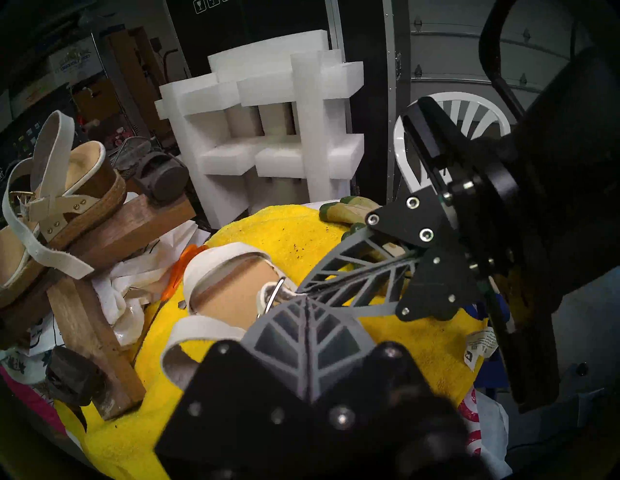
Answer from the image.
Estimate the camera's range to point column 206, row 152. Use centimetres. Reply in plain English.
The depth of point column 206, row 152 is 100.6 centimeters.
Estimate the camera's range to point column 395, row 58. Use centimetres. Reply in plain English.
The depth of point column 395, row 58 is 77.1 centimeters.
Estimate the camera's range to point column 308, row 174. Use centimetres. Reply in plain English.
The depth of point column 308, row 174 is 83.9 centimeters.
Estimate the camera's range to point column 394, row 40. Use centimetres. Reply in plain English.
The depth of point column 394, row 40 is 74.4 centimeters.
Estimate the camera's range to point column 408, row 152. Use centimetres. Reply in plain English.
The depth of point column 408, row 152 is 94.7 centimeters.
